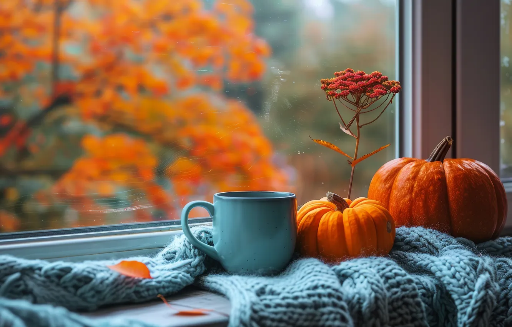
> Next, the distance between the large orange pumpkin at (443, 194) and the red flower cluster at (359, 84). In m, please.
Roughly 0.158 m.
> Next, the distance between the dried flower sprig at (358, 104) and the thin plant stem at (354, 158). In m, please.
Roughly 0.065 m.
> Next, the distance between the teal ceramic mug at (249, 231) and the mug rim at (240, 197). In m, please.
Roughly 0.033 m.
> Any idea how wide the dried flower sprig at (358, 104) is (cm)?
Roughly 7.2 cm.
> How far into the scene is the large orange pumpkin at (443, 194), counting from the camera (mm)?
Roughly 580 mm.
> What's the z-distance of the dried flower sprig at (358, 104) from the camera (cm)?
Roughly 61.1 cm.
